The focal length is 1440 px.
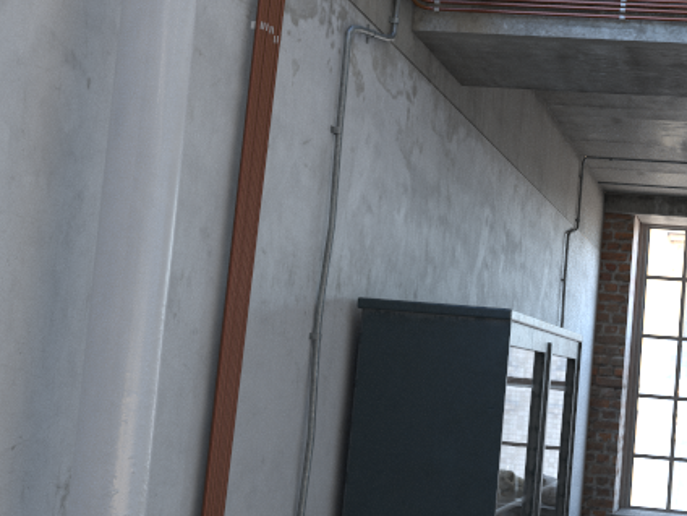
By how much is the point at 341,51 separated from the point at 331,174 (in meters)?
0.42

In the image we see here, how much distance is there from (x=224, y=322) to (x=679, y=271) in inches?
436

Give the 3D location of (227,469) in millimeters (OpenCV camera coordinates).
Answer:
(-313, 581, 4072)

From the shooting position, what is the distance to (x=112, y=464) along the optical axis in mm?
2854

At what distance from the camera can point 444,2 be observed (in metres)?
5.80

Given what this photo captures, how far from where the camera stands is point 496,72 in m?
6.51

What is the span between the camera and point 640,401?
1439 centimetres

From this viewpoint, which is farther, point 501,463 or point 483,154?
point 483,154

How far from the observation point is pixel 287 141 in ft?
14.7

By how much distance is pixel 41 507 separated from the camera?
3129mm

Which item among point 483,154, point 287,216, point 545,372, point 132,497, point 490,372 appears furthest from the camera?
point 483,154

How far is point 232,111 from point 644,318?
11023mm

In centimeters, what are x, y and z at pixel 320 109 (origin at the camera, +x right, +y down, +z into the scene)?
(-8, -49, 476)

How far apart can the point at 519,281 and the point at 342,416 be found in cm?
393

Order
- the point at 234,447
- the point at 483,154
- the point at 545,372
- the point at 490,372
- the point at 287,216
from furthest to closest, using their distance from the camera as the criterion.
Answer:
the point at 483,154
the point at 545,372
the point at 490,372
the point at 287,216
the point at 234,447

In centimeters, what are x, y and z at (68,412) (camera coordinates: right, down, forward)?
(-58, 33, 321)

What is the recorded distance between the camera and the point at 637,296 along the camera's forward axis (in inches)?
566

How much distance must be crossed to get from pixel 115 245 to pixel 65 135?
1.09 ft

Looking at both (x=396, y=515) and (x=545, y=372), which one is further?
(x=545, y=372)

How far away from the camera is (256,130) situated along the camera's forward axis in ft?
13.4

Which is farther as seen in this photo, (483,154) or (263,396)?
(483,154)

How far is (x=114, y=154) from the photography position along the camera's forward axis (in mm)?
2915

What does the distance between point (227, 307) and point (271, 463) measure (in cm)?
78
